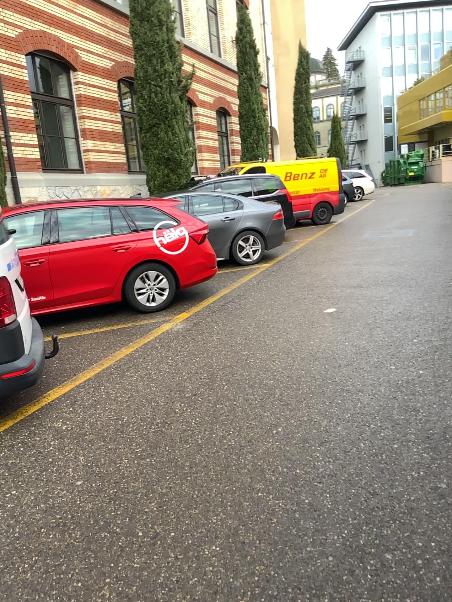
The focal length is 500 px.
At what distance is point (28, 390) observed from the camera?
391 cm

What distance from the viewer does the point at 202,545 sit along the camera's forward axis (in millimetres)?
2166

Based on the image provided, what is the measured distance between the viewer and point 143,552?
215cm

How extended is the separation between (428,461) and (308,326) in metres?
2.42

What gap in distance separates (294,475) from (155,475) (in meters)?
0.75

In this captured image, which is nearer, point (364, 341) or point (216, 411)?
point (216, 411)

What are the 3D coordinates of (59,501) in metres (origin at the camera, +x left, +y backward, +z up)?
(0.85, -2.56, -1.06)

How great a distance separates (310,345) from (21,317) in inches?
96.3

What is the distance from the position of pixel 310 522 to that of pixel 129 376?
2215 mm

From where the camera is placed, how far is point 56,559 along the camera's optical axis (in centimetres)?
215

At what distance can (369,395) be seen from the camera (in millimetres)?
3449

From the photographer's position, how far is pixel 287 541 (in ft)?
7.05

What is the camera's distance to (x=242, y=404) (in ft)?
11.4

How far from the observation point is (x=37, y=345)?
3551 millimetres

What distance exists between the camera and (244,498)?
2.45m

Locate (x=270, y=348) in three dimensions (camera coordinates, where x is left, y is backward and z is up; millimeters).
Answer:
(-414, -4527, -486)

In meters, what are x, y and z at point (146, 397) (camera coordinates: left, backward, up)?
(0.59, -3.70, -0.76)

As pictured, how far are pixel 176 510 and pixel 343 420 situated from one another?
4.06 ft

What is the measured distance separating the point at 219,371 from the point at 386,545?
2170mm
